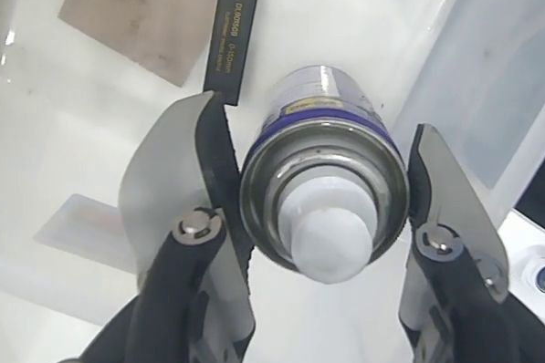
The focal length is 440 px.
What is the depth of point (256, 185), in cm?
11.3
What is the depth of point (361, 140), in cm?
11.2
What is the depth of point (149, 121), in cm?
19.9
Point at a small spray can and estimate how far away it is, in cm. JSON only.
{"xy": [326, 188], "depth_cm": 10.3}
